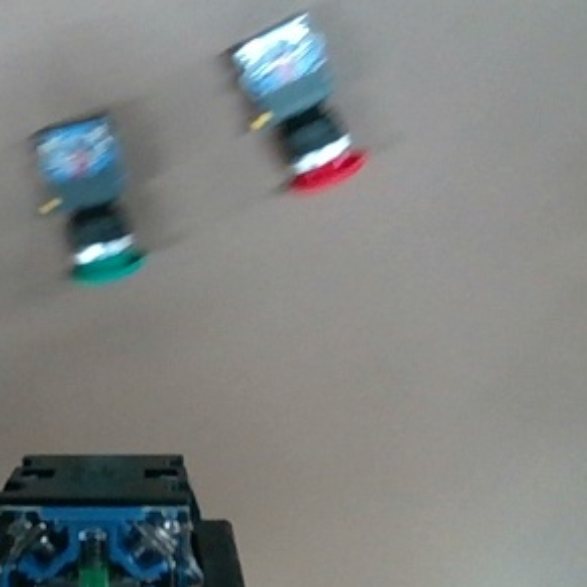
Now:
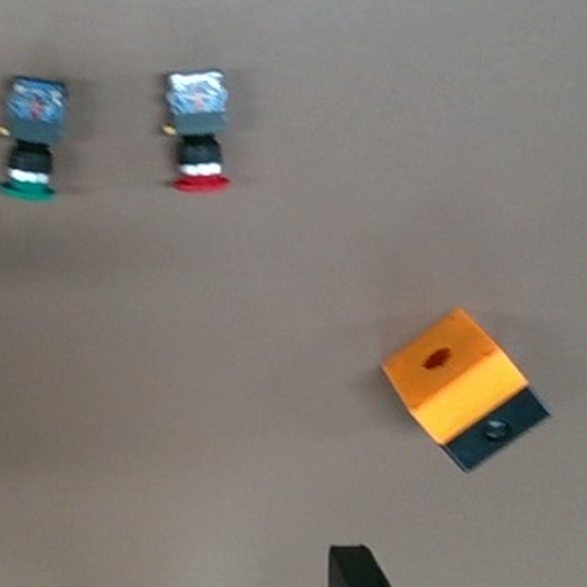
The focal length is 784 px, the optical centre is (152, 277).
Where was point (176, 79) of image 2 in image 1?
[245, 52]
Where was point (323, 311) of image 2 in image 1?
[547, 271]
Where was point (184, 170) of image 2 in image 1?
[299, 163]
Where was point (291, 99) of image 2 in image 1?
[407, 13]
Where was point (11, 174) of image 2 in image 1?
[79, 256]
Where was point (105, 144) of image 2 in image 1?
[185, 168]
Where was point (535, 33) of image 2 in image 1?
out of view
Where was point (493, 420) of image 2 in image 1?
out of view
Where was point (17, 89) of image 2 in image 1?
[49, 146]
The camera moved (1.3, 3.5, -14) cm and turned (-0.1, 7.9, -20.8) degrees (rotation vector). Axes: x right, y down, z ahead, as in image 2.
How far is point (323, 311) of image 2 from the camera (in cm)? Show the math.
In image 1: (547, 271)
Lens distortion: small
Corrected for the turn = (547, 271) rotated by (0.1, -7.9, 20.8) degrees = (400, 384)
Disparity in x = 400 - 323 = 77 px
Pixels from centre = 400 - 152 = 248 px
Depth = (focal length × move right - pixels from centre × move ahead) / disparity = (784 × 1.3 - 248 × (-14)) / 77 = (1019.2 - (-3472)) / 77 = 4491.2 / 77 = 58.3 cm
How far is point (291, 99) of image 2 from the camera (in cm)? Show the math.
In image 1: (407, 13)
Lens distortion: small
Corrected for the turn = (407, 13) rotated by (0.1, -7.9, 20.8) degrees = (367, 107)
Disparity in x = 367 - 291 = 76 px
Pixels from centre = 367 - 152 = 215 px
Depth = (focal length × move right - pixels from centre × move ahead) / disparity = (784 × 1.3 - 215 × (-14)) / 76 = (1019.2 - (-3010)) / 76 = 4029.2 / 76 = 53.0 cm
